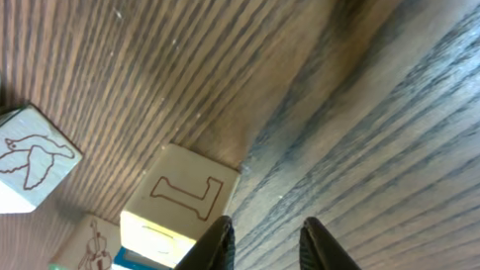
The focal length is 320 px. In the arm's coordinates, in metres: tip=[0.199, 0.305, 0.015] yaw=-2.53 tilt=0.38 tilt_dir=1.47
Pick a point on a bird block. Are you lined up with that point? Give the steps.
Bird block: at (16, 157)
Where the gripper would land: (282, 173)
Offset right in the image ~ -0.099 m
Offset up in the image ~ -0.002 m
Image right, in the arm's axes = (cos(yaw), sin(yaw)) = (cos(-2.53), sin(-2.53)) = (-0.819, -0.574)
Image up, in the arm's axes = (-sin(yaw), cos(yaw)) = (0.574, -0.819)
Move = offset right * image right + offset up * image up = -0.099 * (-0.819, -0.574) + (-0.002) * (0.574, -0.819) = (0.080, 0.058) m
Target = tip + move = (0.199, 0.305) + (0.080, 0.058) = (0.279, 0.363) m
Distance to move = sqrt(0.080**2 + 0.058**2) = 0.099 m
Lined up (within 0.02 m)? 0.099 >= 0.02, so no
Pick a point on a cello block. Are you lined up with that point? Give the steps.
Cello block: at (91, 256)
Where the gripper would land: (282, 173)
Offset right in the image ~ -0.100 m
Offset up in the image ~ -0.084 m
Image right, in the arm's axes = (cos(yaw), sin(yaw)) = (cos(-2.53), sin(-2.53)) = (-0.819, -0.574)
Image up, in the arm's axes = (-sin(yaw), cos(yaw)) = (0.574, -0.819)
Move = offset right * image right + offset up * image up = -0.100 * (-0.819, -0.574) + (-0.084) * (0.574, -0.819) = (0.034, 0.126) m
Target = tip + move = (0.199, 0.305) + (0.034, 0.126) = (0.233, 0.431) m
Distance to move = sqrt(0.034**2 + 0.126**2) = 0.131 m
Lined up (within 0.02 m)? 0.131 >= 0.02, so no
